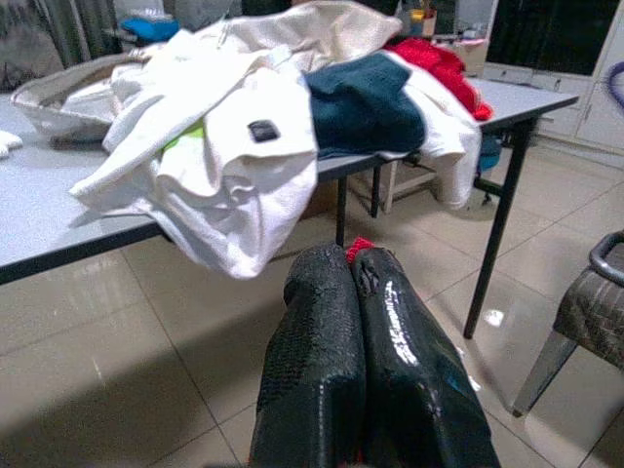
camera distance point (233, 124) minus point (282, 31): -31.1 centimetres.
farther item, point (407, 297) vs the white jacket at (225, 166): The white jacket at (225, 166).
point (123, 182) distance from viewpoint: 36.1 centimetres.
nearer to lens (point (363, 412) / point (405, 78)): Point (363, 412).
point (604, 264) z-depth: 75.7 centimetres.
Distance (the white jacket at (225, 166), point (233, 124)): 4.7 centimetres.
